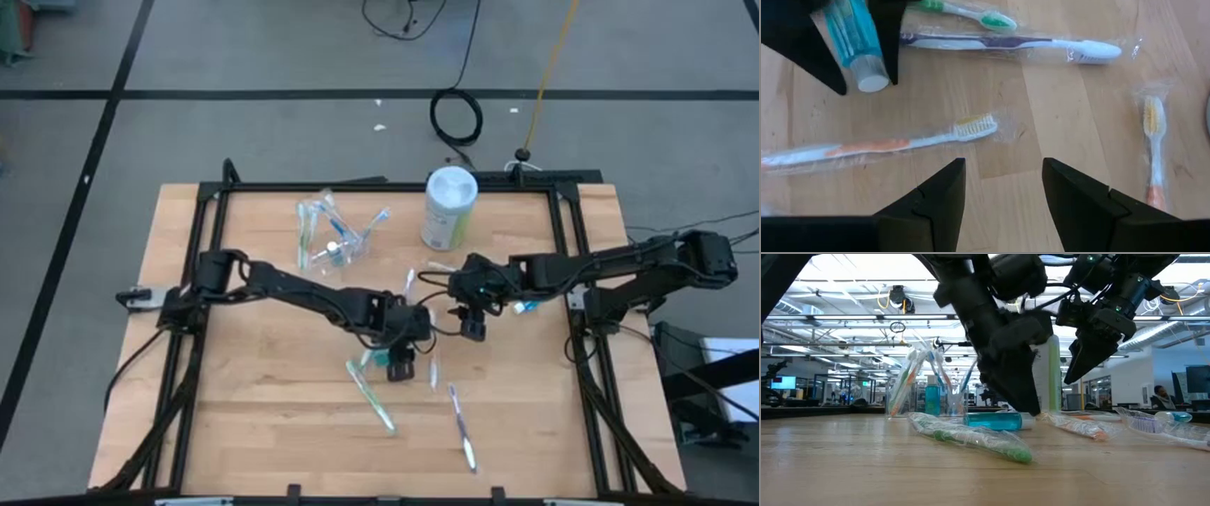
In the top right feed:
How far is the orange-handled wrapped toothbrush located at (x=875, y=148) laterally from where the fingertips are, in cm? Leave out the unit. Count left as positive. 8.9
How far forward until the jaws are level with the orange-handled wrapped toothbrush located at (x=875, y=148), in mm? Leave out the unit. 66
